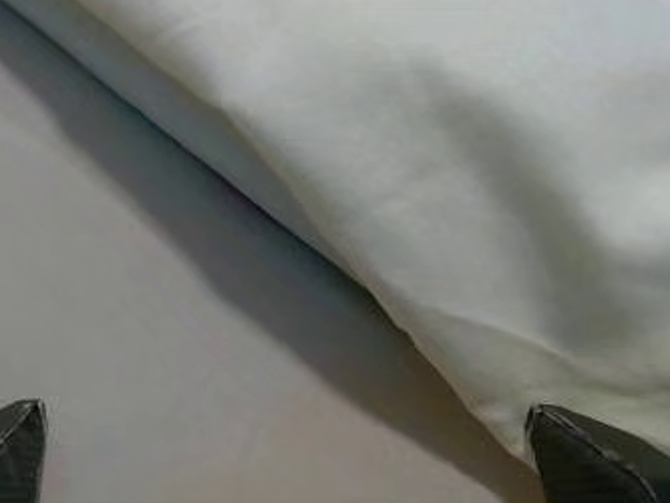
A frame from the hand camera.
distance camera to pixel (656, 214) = 4.3 in
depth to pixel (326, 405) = 4.9 in
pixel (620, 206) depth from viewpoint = 4.2 in
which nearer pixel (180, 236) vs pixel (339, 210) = Pixel (339, 210)
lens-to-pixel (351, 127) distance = 4.4 in
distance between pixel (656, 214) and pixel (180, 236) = 2.8 in
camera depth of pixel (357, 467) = 4.7 in
